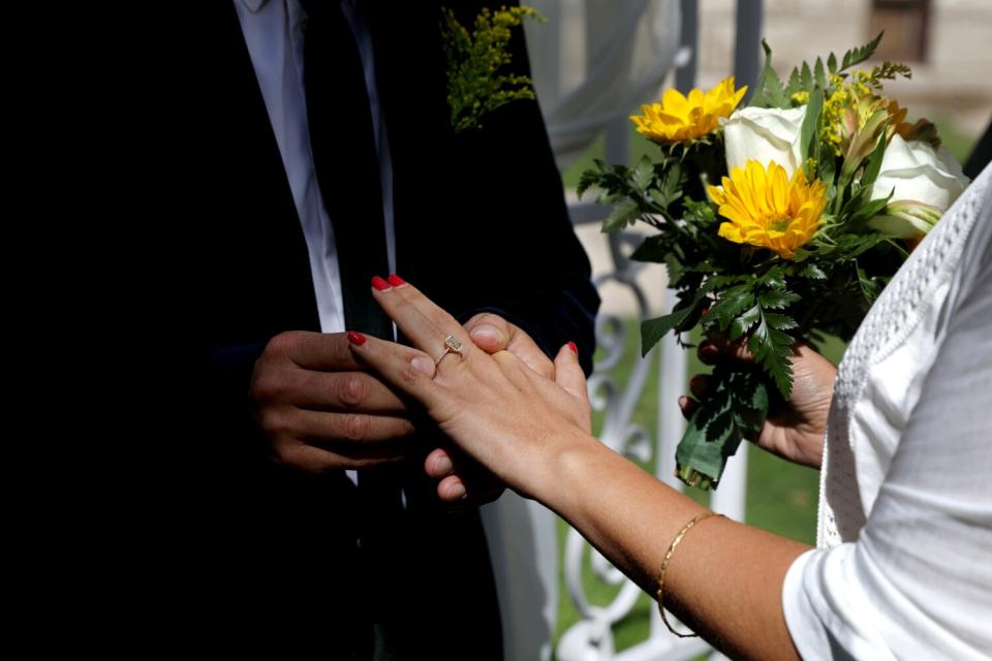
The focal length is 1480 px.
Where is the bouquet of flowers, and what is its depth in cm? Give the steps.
Position in the image: (774, 223)
Edges: (678, 474), (879, 34)
Size in pixels = √((879 - 678)² + (474 - 34)²) = 484 px
Actual size ≈ 32.3 cm
Depth = focal length · actual size / size in pixels = 1480 · 32.3 / 484 = 98.8 cm
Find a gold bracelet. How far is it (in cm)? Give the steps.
Position in the image: (667, 567)
Edges: (664, 625), (696, 514)
Size in pixels = √((696 - 664)² + (625 - 514)²) = 116 px
Actual size ≈ 6.6 cm
Depth = focal length · actual size / size in pixels = 1480 · 6.6 / 116 = 84.2 cm
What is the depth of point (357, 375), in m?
0.985
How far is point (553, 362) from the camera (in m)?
1.083
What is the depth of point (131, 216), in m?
0.975
